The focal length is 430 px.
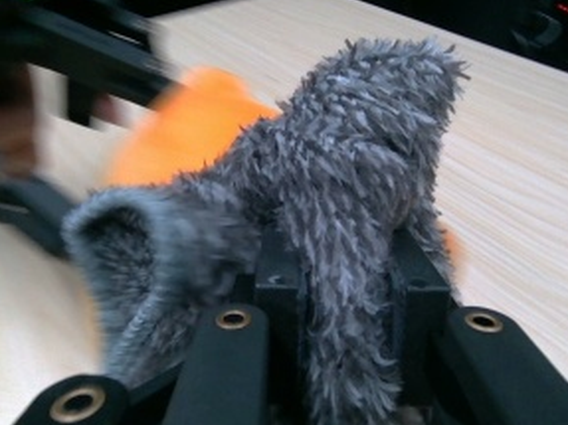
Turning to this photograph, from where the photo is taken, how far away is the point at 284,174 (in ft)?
0.280

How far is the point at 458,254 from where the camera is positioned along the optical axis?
26.6 centimetres

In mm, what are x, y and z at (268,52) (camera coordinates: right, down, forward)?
(-18, -182, 492)

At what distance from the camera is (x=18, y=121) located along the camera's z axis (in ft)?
0.654

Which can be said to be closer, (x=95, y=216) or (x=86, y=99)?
(x=95, y=216)

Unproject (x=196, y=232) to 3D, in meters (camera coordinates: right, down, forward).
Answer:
(-0.018, 0.004, 0.089)

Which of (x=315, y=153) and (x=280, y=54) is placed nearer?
(x=315, y=153)

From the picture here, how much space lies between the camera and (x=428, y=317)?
0.235ft

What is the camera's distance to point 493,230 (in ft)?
0.924

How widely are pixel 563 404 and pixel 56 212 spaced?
0.132m

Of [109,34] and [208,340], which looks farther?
[109,34]

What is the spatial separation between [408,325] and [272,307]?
2.3 centimetres

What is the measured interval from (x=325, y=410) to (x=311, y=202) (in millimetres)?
37

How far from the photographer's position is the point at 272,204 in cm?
8.8

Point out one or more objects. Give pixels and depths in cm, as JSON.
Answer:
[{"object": "grey fuzzy cloth", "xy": [337, 210], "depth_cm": 8.0}]

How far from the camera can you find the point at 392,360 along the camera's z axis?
0.074 m

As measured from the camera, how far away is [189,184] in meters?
0.098

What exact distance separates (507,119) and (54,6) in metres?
0.362
